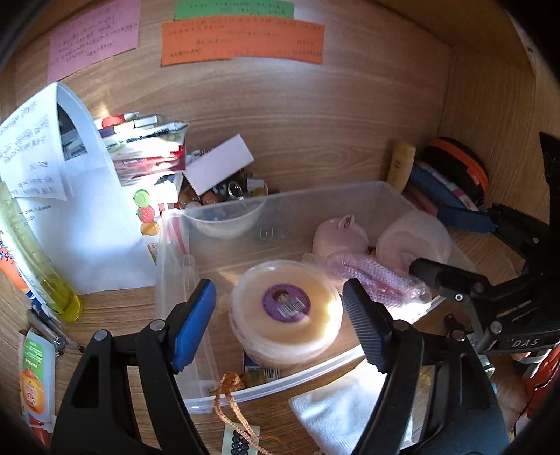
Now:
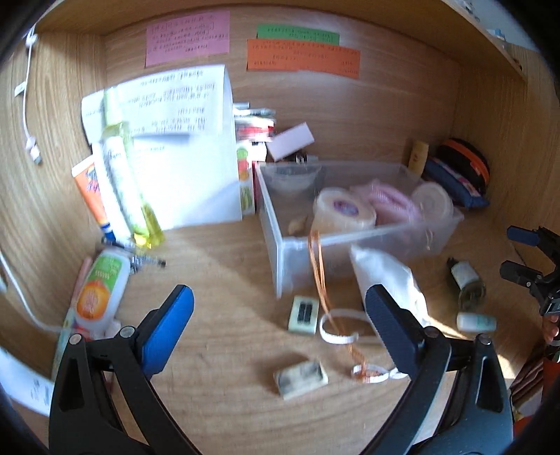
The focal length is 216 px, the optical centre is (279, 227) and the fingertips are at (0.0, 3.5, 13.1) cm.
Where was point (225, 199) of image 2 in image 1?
[134, 261]
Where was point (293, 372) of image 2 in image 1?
out of view
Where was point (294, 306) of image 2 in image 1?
[225, 436]
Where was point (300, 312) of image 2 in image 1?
[233, 444]
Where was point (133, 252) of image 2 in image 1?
[55, 329]
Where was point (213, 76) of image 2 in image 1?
[45, 109]
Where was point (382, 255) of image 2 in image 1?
[349, 397]
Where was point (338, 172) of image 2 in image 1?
[293, 203]
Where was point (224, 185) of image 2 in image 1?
[128, 244]
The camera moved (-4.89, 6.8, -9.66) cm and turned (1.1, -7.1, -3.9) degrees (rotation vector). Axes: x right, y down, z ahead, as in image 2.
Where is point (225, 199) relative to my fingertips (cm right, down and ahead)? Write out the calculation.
Match in image 1: (134, 261)
Lens distortion: too large to triangulate
Estimated depth: about 29.2 cm
Right of the camera: about -7.6 cm
Down from the camera: about -3.8 cm
From the fingertips = (right, down, depth) - fingertips = (-7.6, -3.8, 29.2) - (0.0, 3.5, 13.1) = (-7.6, -7.3, 16.1) cm
If I closed now, would that point be between the fingertips? no
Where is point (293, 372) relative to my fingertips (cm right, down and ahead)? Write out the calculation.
Match in image 1: out of view, so can't triangulate
Estimated depth: about 14.5 cm
Right of the camera: about 1.1 cm
Down from the camera: about 11.7 cm
From the fingertips = (right, down, depth) - fingertips = (1.1, 11.7, 14.5) - (0.0, 3.5, 13.1) = (1.1, 8.2, 1.4) cm
If I closed now, would that point be between the fingertips? no
